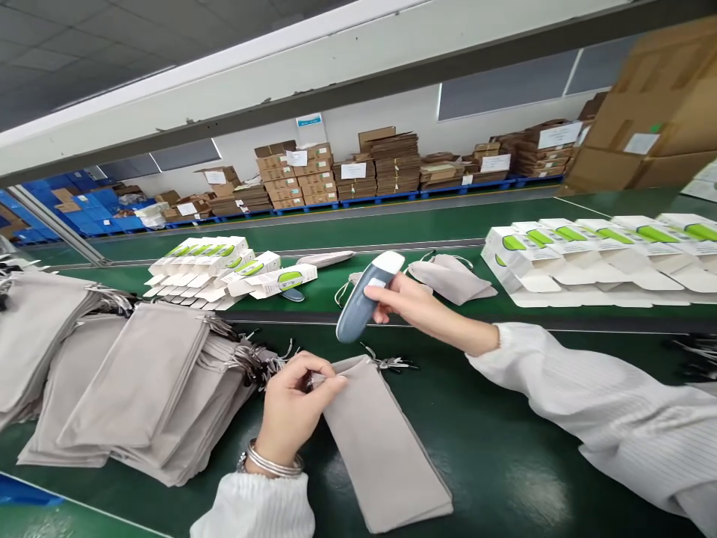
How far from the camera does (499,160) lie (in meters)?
3.049

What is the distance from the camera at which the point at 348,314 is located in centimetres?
29.3

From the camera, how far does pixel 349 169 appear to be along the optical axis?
3074 millimetres

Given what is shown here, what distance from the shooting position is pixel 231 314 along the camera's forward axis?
1.740ft

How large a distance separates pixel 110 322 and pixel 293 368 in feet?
0.826

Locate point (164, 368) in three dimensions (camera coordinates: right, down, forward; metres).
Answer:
(-0.229, 0.158, 0.237)

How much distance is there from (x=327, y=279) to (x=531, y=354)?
1.525ft

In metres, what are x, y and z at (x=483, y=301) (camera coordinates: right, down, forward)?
(0.247, 0.089, 0.548)

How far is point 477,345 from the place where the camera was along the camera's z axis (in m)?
0.299

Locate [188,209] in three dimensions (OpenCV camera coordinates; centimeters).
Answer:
(-287.8, -134.7, 350.6)

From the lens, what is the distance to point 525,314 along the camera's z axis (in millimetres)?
512

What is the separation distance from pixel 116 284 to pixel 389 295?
144.4 centimetres

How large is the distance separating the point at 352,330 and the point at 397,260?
131 millimetres

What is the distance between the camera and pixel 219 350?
0.945ft

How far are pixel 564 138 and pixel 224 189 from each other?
12.909ft

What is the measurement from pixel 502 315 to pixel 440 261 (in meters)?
0.187

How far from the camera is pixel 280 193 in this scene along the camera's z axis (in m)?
3.227

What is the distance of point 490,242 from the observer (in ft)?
2.126
